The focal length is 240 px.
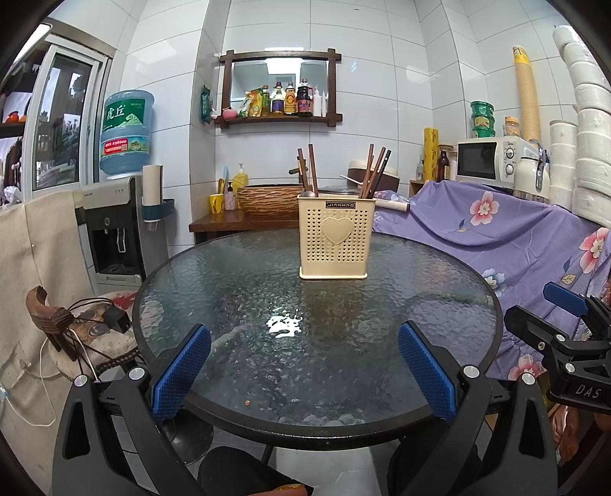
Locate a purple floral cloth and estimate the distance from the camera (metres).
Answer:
(497, 237), 0.648 metres

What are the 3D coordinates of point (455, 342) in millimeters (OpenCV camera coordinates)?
(203, 116, 256)

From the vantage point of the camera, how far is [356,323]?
0.317m

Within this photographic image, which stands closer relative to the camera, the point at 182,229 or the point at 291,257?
the point at 291,257

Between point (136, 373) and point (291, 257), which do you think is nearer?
point (136, 373)

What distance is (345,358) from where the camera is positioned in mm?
250

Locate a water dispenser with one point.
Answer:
(115, 229)

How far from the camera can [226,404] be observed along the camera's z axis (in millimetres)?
180

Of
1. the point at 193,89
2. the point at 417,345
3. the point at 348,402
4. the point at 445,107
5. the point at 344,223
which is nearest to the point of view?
the point at 417,345

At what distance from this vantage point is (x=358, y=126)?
4.271 feet

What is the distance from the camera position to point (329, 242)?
426 mm

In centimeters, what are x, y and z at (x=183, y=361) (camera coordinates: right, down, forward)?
(-5.1, 4.4, 8.1)

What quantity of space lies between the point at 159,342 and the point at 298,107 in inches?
52.02

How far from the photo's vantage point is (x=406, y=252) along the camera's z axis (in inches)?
24.18

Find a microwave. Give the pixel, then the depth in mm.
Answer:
[493,158], 750 mm

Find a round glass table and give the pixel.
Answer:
[229,305]

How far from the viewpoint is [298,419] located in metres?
0.170

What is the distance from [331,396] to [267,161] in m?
1.370

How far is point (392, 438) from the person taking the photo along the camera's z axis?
151mm

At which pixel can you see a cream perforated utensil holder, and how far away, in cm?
(335, 239), 42.3 cm

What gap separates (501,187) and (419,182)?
632 millimetres

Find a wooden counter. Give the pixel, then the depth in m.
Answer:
(218,223), 0.994 m

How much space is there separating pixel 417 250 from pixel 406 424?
0.568 m
